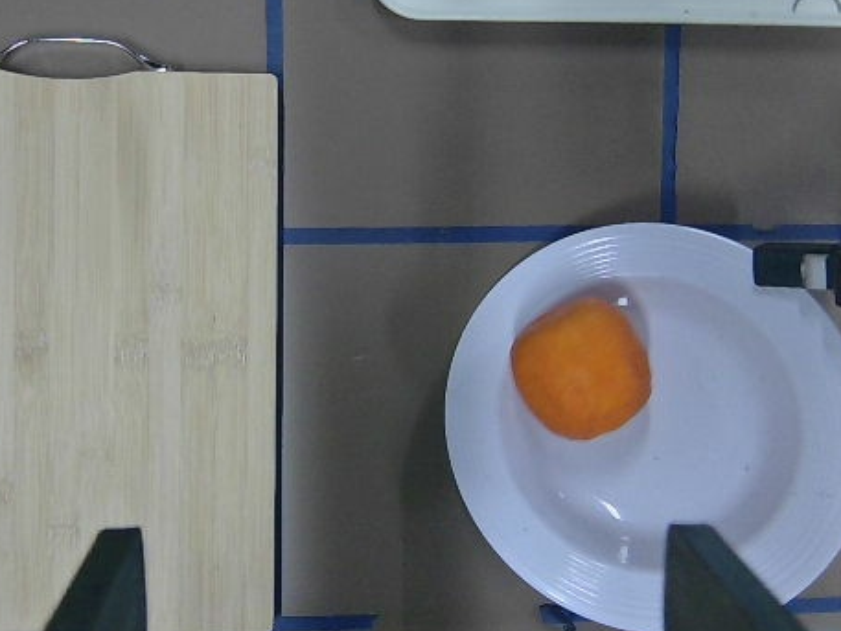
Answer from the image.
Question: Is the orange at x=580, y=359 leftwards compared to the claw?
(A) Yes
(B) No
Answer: (B)

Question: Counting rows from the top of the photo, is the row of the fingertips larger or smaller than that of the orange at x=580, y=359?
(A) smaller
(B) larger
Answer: (B)

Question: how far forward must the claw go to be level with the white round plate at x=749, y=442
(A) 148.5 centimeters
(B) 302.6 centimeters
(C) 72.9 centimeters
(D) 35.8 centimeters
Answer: (D)

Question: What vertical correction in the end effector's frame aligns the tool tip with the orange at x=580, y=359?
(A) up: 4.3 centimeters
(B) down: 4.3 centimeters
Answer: (B)

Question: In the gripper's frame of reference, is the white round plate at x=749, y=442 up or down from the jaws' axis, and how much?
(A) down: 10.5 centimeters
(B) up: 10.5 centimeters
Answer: (A)

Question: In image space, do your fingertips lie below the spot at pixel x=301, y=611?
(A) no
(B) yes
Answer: (A)

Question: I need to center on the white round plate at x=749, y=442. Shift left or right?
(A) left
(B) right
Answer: (B)

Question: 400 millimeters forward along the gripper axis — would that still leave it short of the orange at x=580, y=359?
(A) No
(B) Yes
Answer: (A)

